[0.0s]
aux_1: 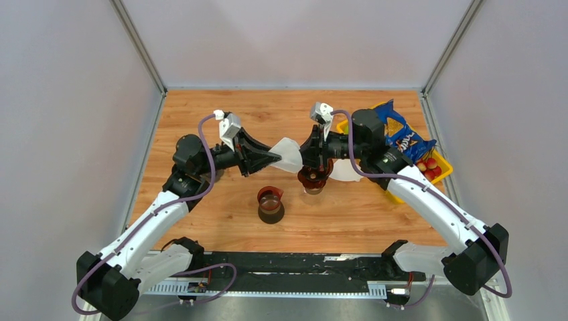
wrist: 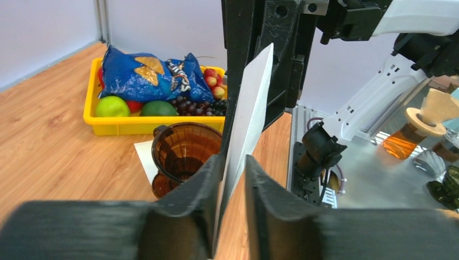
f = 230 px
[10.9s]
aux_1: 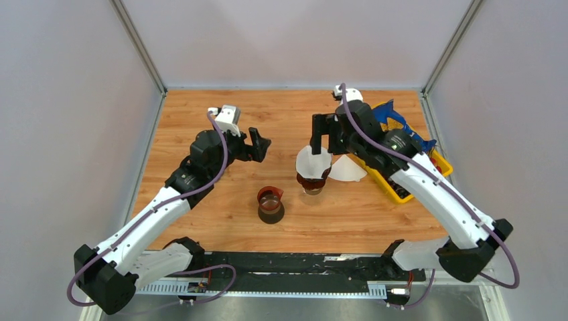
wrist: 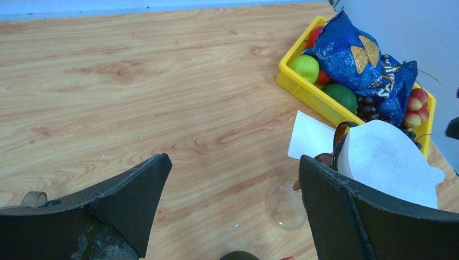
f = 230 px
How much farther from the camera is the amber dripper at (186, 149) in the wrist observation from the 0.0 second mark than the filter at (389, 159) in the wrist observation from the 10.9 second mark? 4.9 inches
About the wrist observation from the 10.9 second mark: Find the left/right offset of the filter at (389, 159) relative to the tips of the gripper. 6.0 inches right
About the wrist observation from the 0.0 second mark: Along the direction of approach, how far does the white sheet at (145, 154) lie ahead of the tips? approx. 8.3 inches
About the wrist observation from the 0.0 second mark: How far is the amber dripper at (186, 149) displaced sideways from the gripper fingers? 2.7 inches left
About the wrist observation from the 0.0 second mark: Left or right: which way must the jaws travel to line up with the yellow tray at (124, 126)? left
